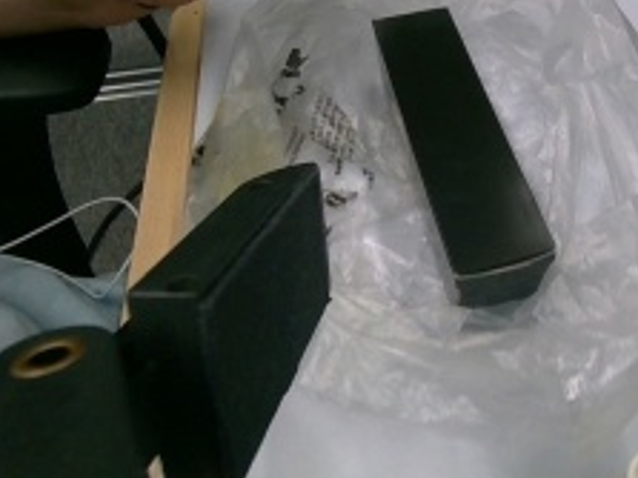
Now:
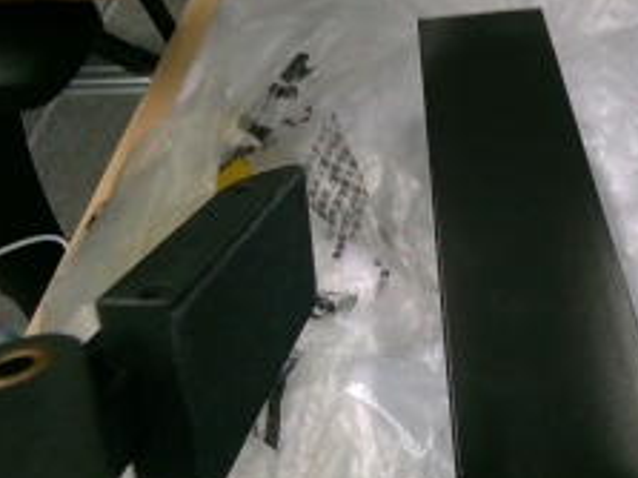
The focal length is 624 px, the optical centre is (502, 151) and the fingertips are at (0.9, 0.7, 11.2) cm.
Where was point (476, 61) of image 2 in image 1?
[412, 44]
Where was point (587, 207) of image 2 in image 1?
[494, 130]
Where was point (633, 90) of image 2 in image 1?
[509, 53]
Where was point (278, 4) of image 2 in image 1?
[278, 18]
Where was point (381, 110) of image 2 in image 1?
[350, 80]
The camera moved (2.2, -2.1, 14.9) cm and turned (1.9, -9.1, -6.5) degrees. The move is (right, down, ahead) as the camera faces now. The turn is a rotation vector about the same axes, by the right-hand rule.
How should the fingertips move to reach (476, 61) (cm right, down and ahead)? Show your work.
Same point in image 1: (412, 44)
Lens distortion: small
Without the rotation = (412, 44) rotated by (-1.9, 9.1, 6.5) degrees = (523, 62)
Parallax in x = 523 - 476 = 47 px
Pixels from centre = 523 - 502 = 21 px
Depth = (focal length * move right - pixels from centre * move ahead) / parallax = (624 * 2.2 - 21 * 14.9) / 47 = (1372.8 - 312.9) / 47 = 1059.9 / 47 = 22.6 cm
Right of the camera = (x - centre x) * depth / focal length = (476 - 502) * 22.6 / 624 = -0.9 cm
Down from the camera = (y - centre y) * depth / focal length = (61 - 151) * 22.6 / 624 = -3.3 cm
Offset = (right, down, depth) - fingertips = (-0.9, -3.3, 22.6) - (0.9, 0.7, 11.2) = (-1.8, -4.0, 11.4) cm
Between the fingers? no
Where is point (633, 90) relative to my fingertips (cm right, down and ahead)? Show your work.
Same point in image 1: (509, 53)
Lens distortion: small
Without the rotation = (509, 53) rotated by (-1.9, 9.1, 6.5) degrees = (619, 80)
Parallax in x = 619 - 633 = -14 px
Pixels from centre = 619 - 502 = 117 px
Depth = (focal length * move right - pixels from centre * move ahead) / parallax = (624 * 2.2 - 117 * 14.9) / (-14) = (1372.8 - 1743.3) / (-14) = -370.5 / (-14) = 26.5 cm
Right of the camera = (x - centre x) * depth / focal length = (633 - 502) * 26.5 / 624 = 5.6 cm
Down from the camera = (y - centre y) * depth / focal length = (90 - 151) * 26.5 / 624 = -2.6 cm
Offset = (right, down, depth) - fingertips = (5.6, -2.6, 26.5) - (0.9, 0.7, 11.2) = (4.7, -3.3, 15.3) cm
Between the fingers? no
